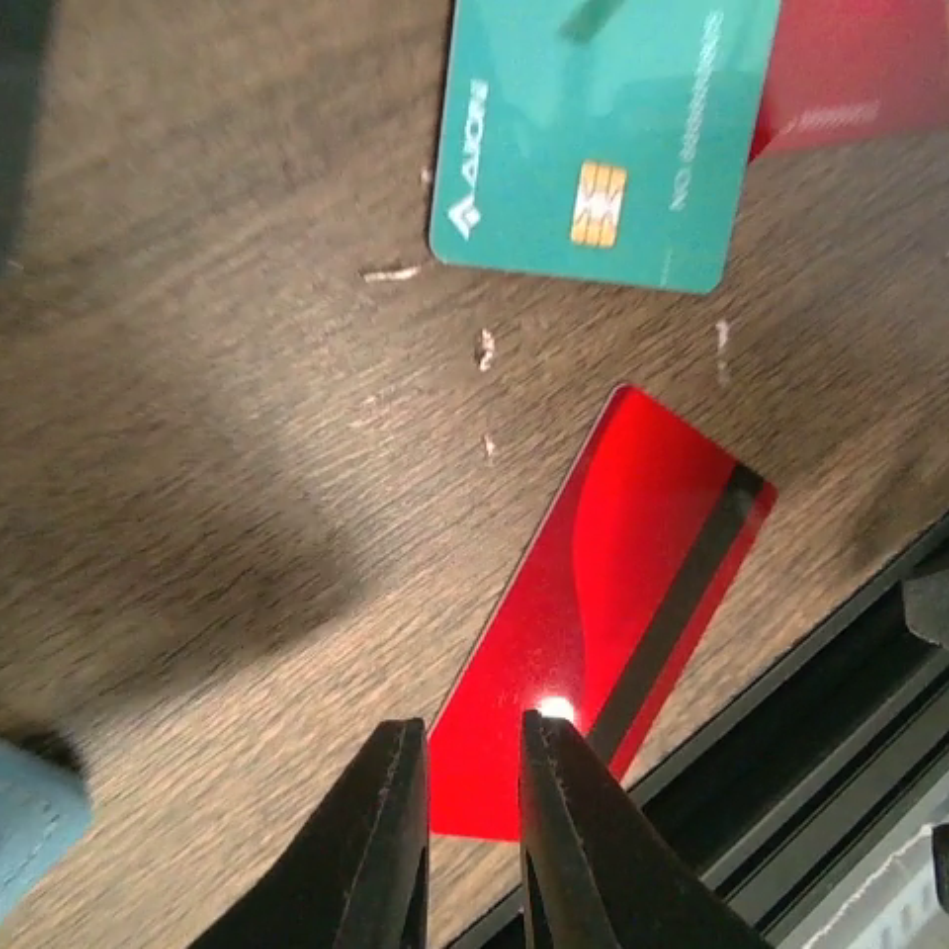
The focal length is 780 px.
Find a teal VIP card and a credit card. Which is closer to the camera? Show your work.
Teal VIP card: pixel (602, 117), depth ≈ 10.8 cm
Credit card: pixel (641, 544), depth ≈ 14.2 cm
Depths: 10.8 < 14.2
Closer: teal VIP card
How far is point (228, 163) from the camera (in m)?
0.087
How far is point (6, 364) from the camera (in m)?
0.082
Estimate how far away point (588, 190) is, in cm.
11.1
